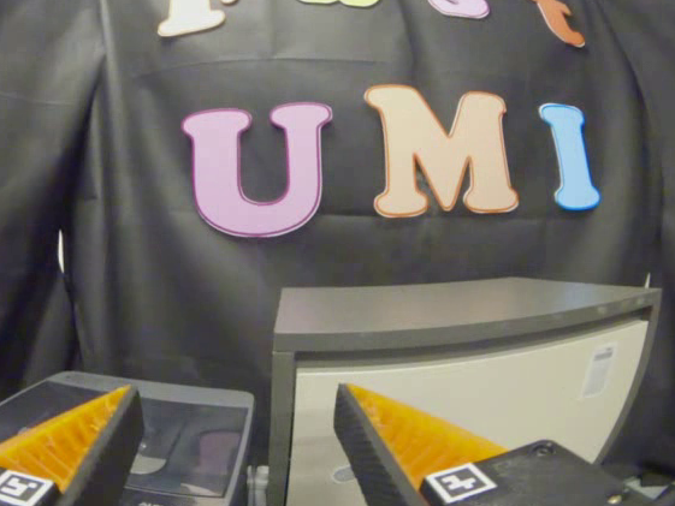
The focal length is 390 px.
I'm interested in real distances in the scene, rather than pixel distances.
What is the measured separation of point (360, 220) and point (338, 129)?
0.677ft

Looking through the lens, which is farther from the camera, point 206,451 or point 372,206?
point 372,206

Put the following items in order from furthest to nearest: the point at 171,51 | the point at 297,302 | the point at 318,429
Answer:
1. the point at 171,51
2. the point at 297,302
3. the point at 318,429

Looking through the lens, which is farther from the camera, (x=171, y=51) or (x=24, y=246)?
(x=171, y=51)

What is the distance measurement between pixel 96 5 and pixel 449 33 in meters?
0.89

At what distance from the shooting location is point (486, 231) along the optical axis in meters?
0.77

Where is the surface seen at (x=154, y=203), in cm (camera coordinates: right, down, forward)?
(-36.8, -11.4, 73.3)

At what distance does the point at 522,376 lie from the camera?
0.27m

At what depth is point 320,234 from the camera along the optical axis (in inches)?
29.75

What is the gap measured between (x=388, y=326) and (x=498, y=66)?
2.690ft

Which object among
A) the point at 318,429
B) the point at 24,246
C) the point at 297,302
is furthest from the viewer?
the point at 24,246

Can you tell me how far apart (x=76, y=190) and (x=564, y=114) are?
1128 millimetres

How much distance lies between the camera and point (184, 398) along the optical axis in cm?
53.7

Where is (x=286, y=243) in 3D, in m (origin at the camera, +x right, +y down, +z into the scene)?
(-0.097, -0.021, 0.759)

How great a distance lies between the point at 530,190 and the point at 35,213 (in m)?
0.99

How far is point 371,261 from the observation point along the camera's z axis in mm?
766

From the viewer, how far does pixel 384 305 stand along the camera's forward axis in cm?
37.5

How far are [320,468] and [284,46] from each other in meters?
0.84

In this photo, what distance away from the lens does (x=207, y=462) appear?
1.261 ft

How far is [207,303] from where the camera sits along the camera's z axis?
29.54 inches

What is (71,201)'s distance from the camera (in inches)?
26.25

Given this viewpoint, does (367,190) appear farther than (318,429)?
Yes

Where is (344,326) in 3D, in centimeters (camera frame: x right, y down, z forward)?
(0.6, 5.8, 27.0)
